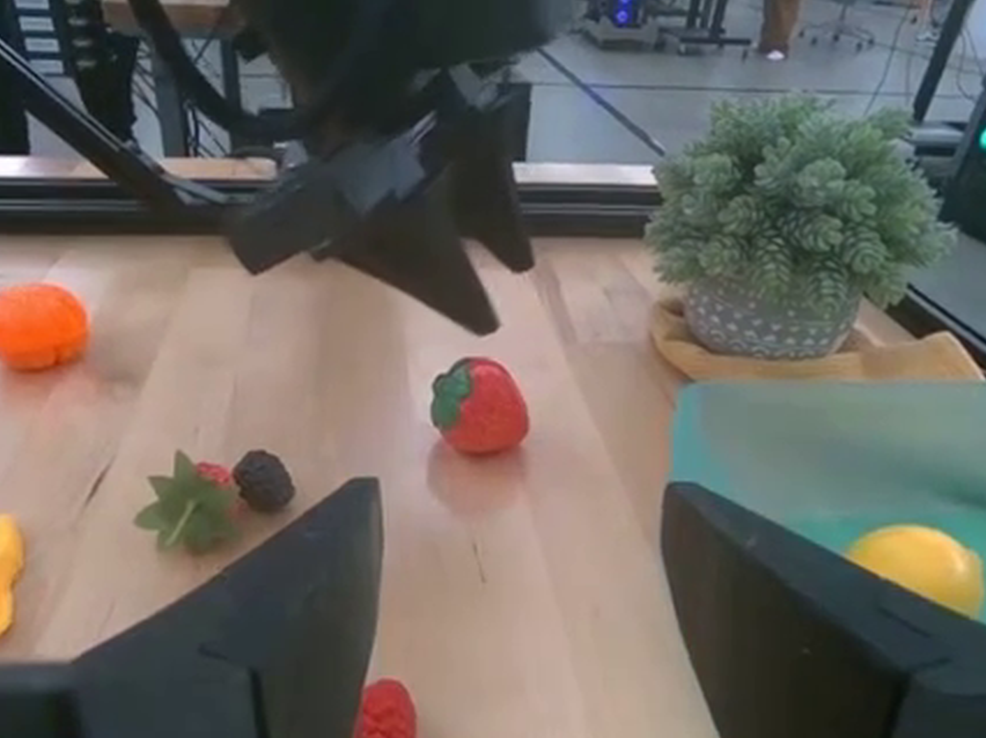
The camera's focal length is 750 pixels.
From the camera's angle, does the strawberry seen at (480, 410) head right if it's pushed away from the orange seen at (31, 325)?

Yes.

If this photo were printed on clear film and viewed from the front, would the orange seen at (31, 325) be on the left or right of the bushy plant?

Left.

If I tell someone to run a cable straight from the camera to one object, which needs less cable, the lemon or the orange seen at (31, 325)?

The lemon.

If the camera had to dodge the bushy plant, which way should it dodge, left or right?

Left.

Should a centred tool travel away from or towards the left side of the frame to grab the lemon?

Away from.

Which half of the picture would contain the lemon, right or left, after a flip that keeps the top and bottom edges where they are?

Left.

